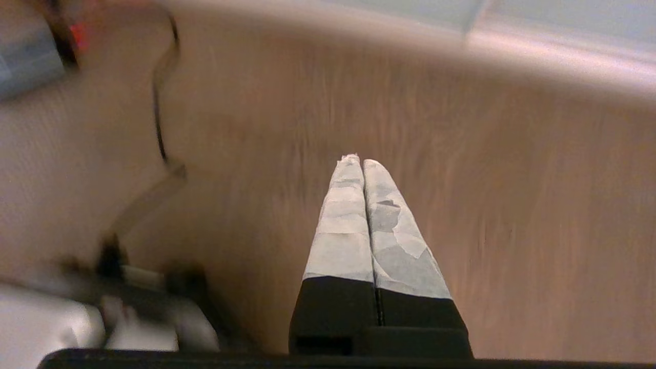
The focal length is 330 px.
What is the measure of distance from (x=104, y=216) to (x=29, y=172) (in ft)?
0.747

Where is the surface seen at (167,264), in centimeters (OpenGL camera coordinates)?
(-36.4, -17.7, -73.9)

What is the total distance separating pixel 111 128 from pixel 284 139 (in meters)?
0.424

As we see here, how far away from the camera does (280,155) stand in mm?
766

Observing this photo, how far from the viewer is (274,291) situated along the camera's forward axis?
720 mm

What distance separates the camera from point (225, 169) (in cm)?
76.7

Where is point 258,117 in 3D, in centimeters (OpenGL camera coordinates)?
(-16.9, 16.2, -78.2)

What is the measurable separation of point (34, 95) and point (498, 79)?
112.2 cm

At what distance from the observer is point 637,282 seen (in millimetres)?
695

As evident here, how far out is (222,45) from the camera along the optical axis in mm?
815

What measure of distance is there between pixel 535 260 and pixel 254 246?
61.1cm

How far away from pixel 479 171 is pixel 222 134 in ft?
1.959

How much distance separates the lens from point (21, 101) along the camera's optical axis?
2.663 ft

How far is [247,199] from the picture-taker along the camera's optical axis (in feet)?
2.473

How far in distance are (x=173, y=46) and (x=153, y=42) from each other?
0.055 metres

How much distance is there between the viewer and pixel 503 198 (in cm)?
73.0

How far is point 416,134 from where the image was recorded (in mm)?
757

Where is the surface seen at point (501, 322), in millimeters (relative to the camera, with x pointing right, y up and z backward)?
(362, -287, -691)
